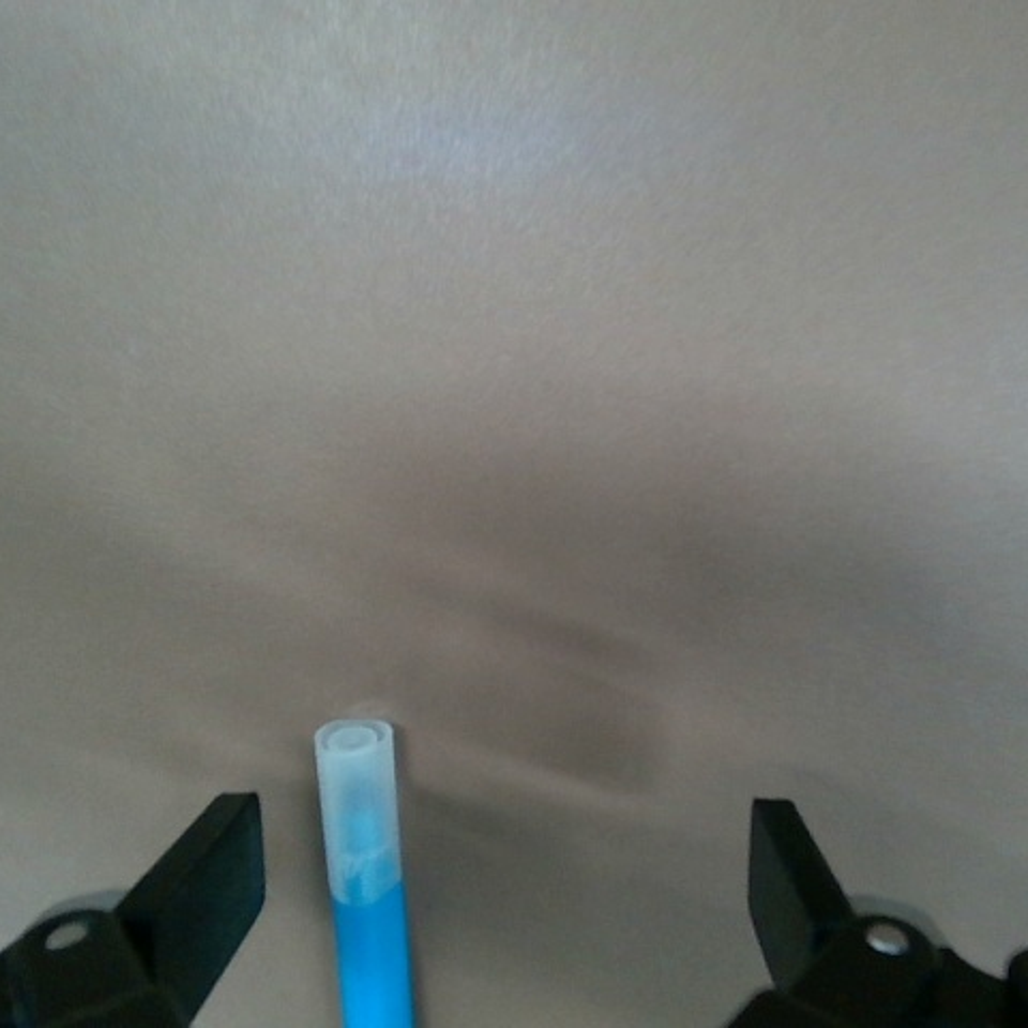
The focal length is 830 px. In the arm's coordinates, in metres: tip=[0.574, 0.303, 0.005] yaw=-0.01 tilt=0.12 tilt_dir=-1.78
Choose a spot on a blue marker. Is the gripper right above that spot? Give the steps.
Blue marker: pixel (367, 879)
Where the gripper would land: (520, 782)
Offset right in the image ≈ -0.032 m
Offset up in the image ≈ -0.018 m
Image right, in the arm's axes = (cos(yaw), sin(yaw)) = (cos(-0.01), sin(-0.01)) = (1.000, -0.010)
Image up, in the arm's axes = (-sin(yaw), cos(yaw)) = (0.010, 1.000)
Move = offset right · image right + offset up · image up = -0.032 · (1.000, -0.010) + (-0.018) · (0.010, 1.000) = (-0.032, -0.018) m
Goal = tip + move = (0.574, 0.303) + (-0.032, -0.018) = (0.542, 0.285) m
Length of the move = √((-0.032)² + (-0.018)²) = 0.037 m
Lined up (within 0.02 m)? 0.037 ≥ 0.02, so no
